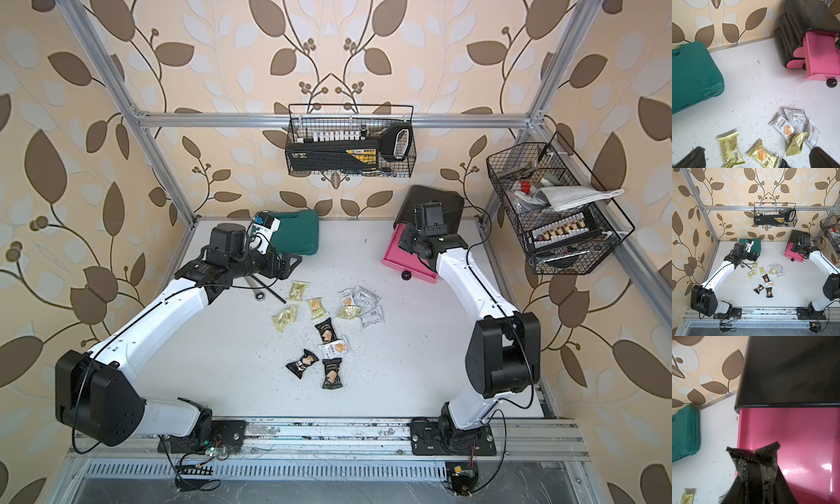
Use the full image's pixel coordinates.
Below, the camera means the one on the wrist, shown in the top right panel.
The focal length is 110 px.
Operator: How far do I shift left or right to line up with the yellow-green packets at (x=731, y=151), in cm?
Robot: left by 6.5 cm
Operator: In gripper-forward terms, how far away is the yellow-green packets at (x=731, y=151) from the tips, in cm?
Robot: about 11.5 cm
